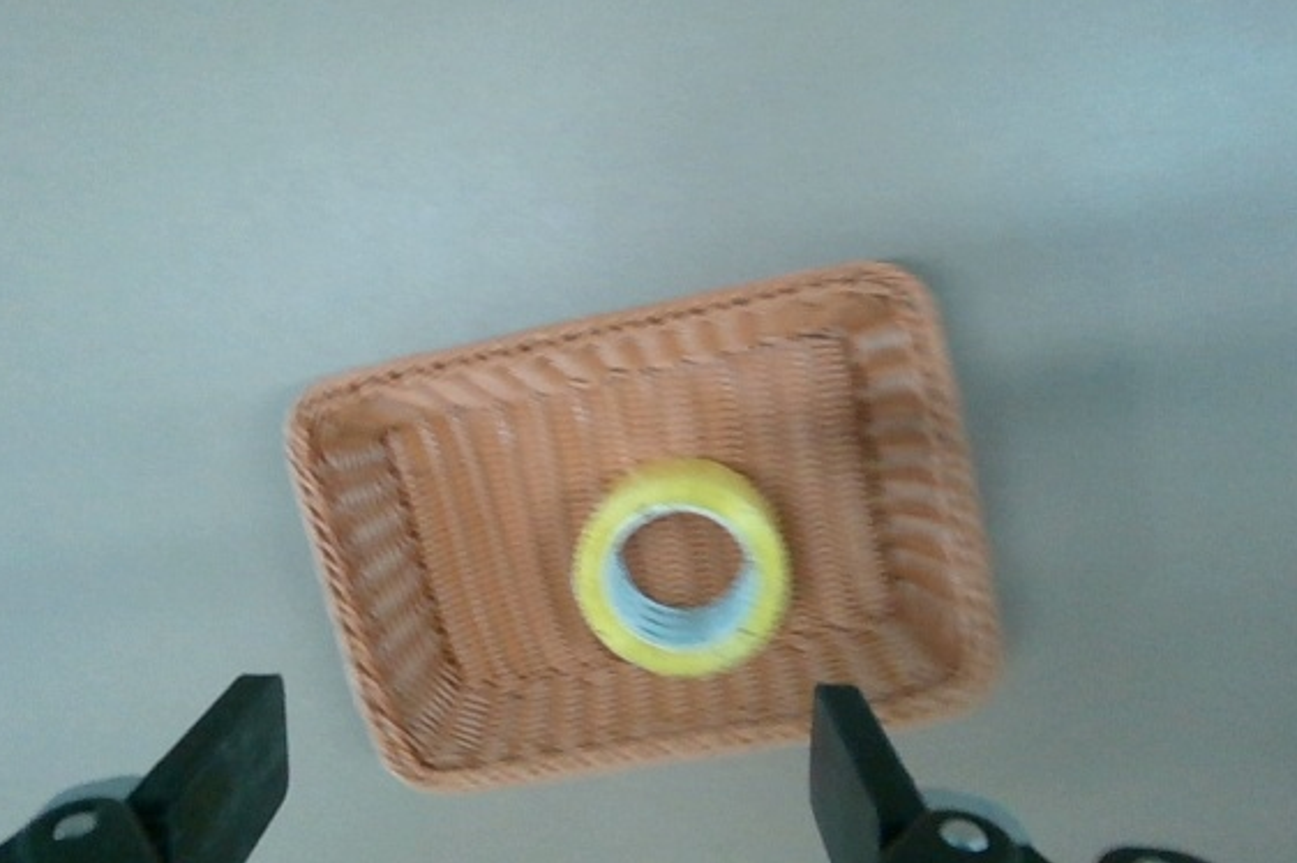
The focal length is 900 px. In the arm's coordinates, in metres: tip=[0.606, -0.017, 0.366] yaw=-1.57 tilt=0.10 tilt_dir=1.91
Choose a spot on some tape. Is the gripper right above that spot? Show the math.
Tape: at (603, 605)
Spot straight below the gripper: (649, 426)
Error right in the picture ≈ -0.024 m
Error up in the picture ≈ -0.092 m
Picture right, in the arm's axes = (cos(yaw), sin(yaw)) = (cos(-1.57), sin(-1.57)) = (0.001, -1.000)
Picture up, in the arm's axes = (-sin(yaw), cos(yaw)) = (1.000, 0.001)
Move = error right * picture right + error up * picture up = -0.024 * (0.001, -1.000) + (-0.092) * (1.000, 0.001) = (-0.092, 0.024) m
New position = tip + move = (0.606, -0.017) + (-0.092, 0.024) = (0.514, 0.007) m
Distance to move = sqrt((-0.092)^2 + 0.024^2) = 0.095 m
Lined up (within 0.02 m)? 0.095 >= 0.02, so no
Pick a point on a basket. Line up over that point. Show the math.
Basket: at (361, 545)
Spot straight below the gripper: (649, 426)
Error right in the picture ≈ -0.163 m
Error up in the picture ≈ -0.062 m
Picture right, in the arm's axes = (cos(yaw), sin(yaw)) = (cos(-1.57), sin(-1.57)) = (0.001, -1.000)
Picture up, in the arm's axes = (-sin(yaw), cos(yaw)) = (1.000, 0.001)
Move = error right * picture right + error up * picture up = -0.163 * (0.001, -1.000) + (-0.062) * (1.000, 0.001) = (-0.062, 0.163) m
New position = tip + move = (0.606, -0.017) + (-0.062, 0.163) = (0.544, 0.146) m
Distance to move = sqrt((-0.062)^2 + 0.163^2) = 0.174 m
Lined up to begin with (within 0.02 m)? 0.174 >= 0.02, so no
